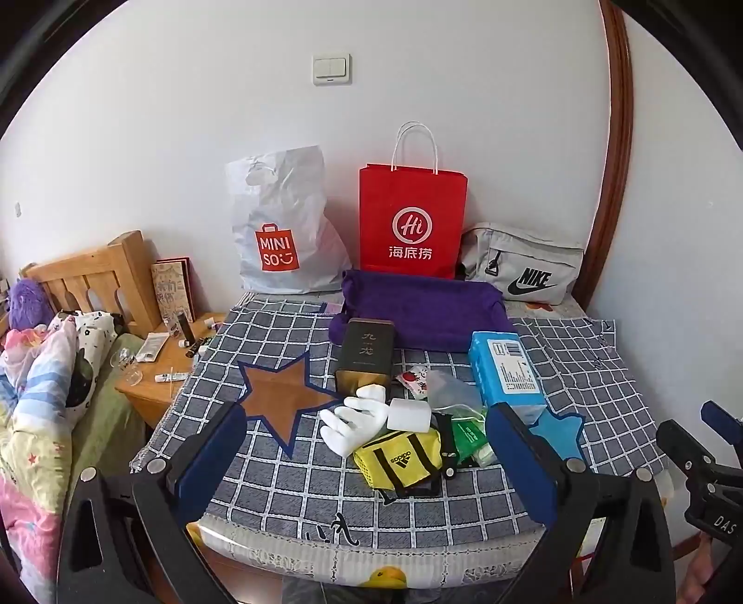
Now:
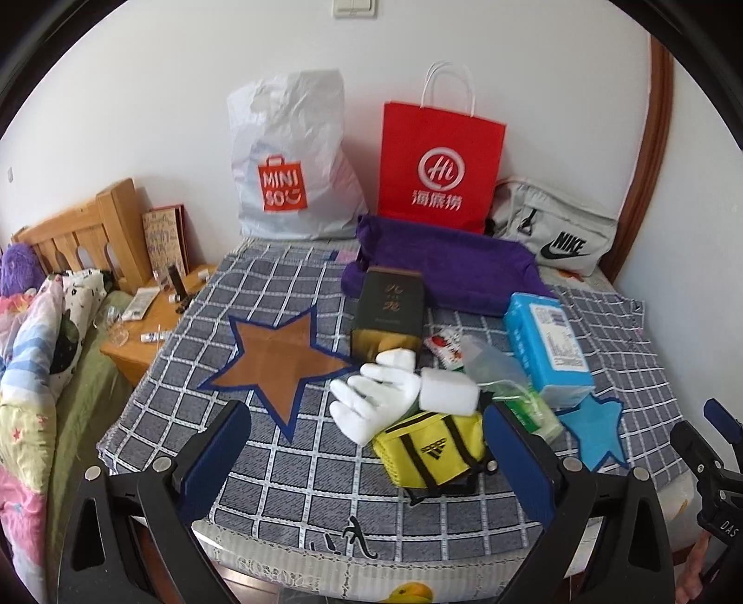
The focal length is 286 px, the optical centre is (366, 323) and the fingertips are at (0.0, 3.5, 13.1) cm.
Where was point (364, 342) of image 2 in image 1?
[347, 380]
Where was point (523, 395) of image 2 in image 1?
[476, 416]
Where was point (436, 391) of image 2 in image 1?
[400, 415]
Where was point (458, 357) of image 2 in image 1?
[424, 389]
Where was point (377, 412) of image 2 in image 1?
[355, 432]
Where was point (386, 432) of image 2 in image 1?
[363, 447]
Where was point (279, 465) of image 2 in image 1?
[281, 476]
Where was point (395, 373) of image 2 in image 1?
[370, 403]
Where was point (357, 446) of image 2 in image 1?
[342, 459]
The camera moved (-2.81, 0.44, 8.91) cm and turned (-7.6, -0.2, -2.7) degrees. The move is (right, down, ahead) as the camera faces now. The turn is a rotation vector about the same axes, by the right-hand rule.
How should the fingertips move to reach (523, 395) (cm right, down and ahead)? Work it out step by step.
Match in image 1: (476, 416)
Lens distortion: too large to triangulate
Estimated depth: about 27.2 cm
Right of the camera: about 17.1 cm
Down from the camera: about 7.9 cm
Offset = (right, down, depth) - fingertips = (17.1, 7.9, 27.2) - (0.0, 3.5, 13.1) = (17.1, 4.4, 14.1) cm
Between the fingers? no
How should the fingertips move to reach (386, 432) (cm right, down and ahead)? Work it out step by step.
Match in image 1: (363, 447)
Lens distortion: too large to triangulate
Estimated depth: about 25.6 cm
Right of the camera: about 1.9 cm
Down from the camera: about 10.3 cm
Offset = (right, down, depth) - fingertips = (1.9, 10.3, 25.6) - (0.0, 3.5, 13.1) = (1.9, 6.8, 12.5) cm
Between the fingers? no
